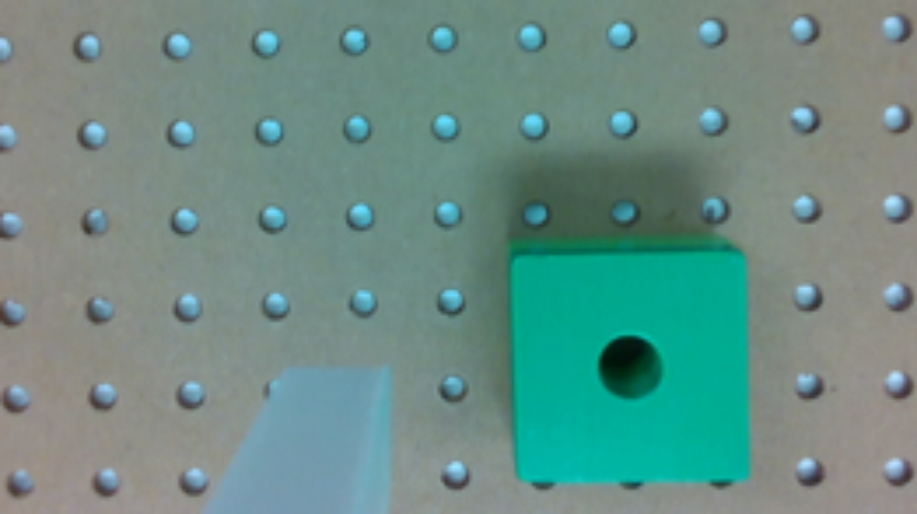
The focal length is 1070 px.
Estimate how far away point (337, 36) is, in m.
0.305
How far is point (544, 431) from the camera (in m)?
0.279
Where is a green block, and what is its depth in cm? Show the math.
Location: (628, 326)
Edge pixels: (512, 360), (747, 360)
Span in the image = 747 - 512 = 235 px
Real span ≈ 6.0 cm
Depth = focal length * real span / span in the image = 1070 * 6.0 / 235 = 27.3 cm
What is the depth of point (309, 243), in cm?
30.8
